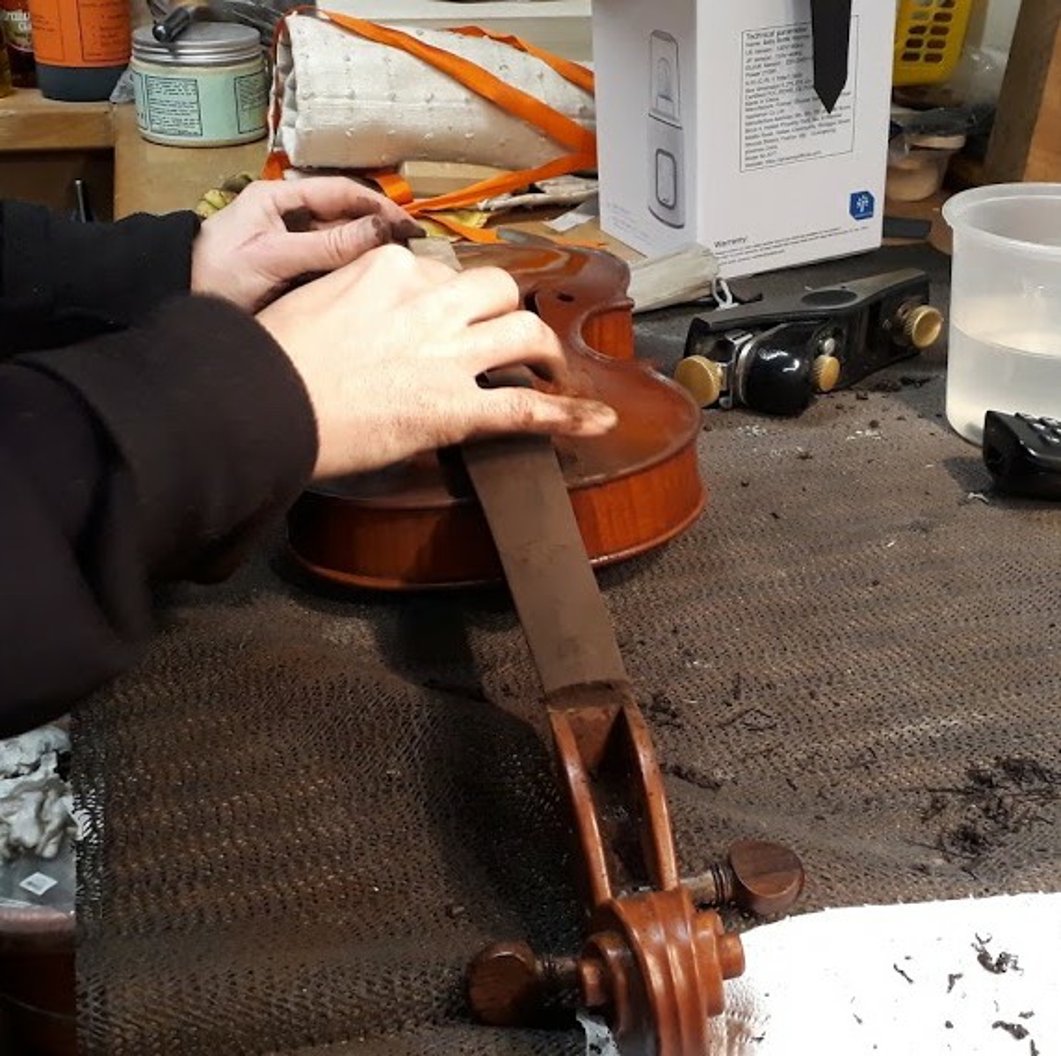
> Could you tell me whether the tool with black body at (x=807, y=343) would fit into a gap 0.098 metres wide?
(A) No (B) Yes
(B)
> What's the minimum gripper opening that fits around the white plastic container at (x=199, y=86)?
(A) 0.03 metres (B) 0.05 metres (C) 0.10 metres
(C)
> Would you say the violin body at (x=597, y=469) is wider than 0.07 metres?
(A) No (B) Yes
(B)
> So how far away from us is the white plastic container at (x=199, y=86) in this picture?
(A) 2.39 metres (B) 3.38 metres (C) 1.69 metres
(C)
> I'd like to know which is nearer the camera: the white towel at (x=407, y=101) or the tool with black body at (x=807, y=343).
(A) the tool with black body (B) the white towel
(A)
